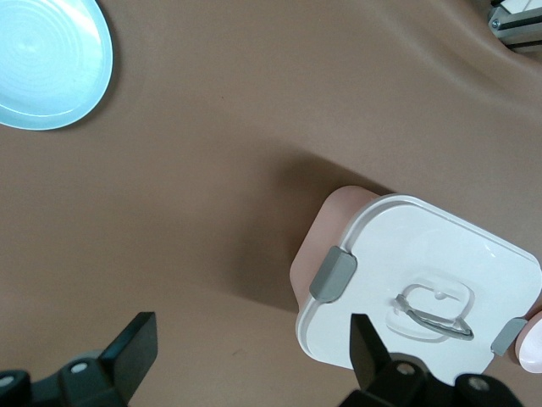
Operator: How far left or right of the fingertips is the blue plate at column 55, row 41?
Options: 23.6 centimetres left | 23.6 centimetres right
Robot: 23.6 centimetres left
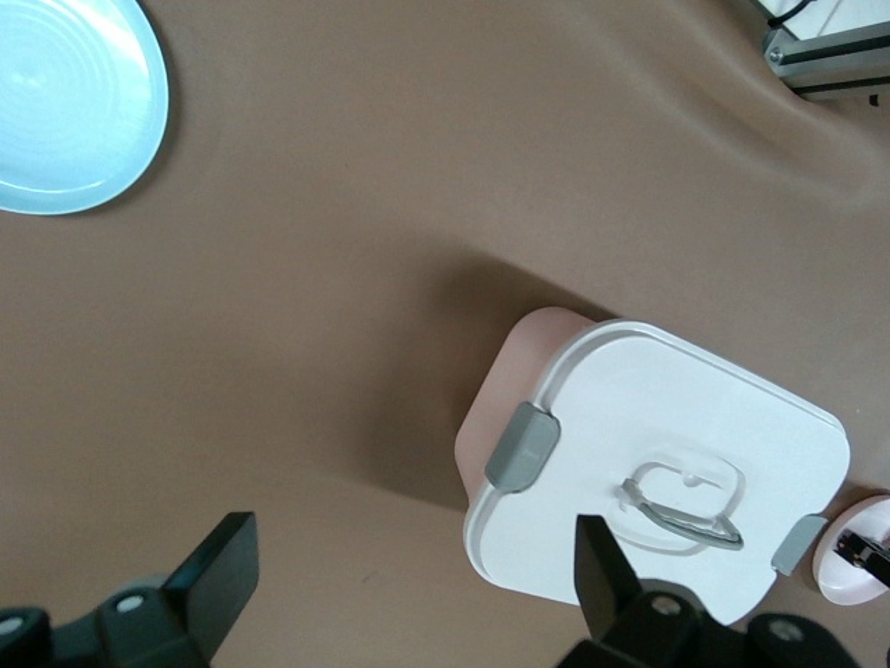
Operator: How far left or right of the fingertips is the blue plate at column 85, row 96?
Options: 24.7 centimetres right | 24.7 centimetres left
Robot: 24.7 centimetres left
